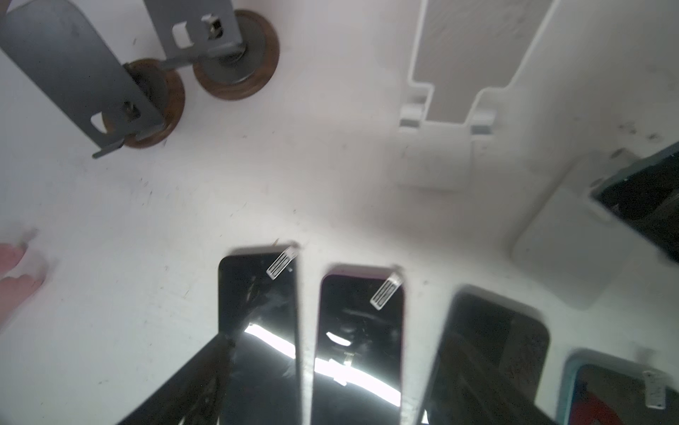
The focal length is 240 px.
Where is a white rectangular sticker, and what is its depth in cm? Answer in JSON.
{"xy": [392, 282], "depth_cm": 19.7}
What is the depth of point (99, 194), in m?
0.253
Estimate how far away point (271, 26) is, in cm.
25.1
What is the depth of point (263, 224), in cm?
22.8
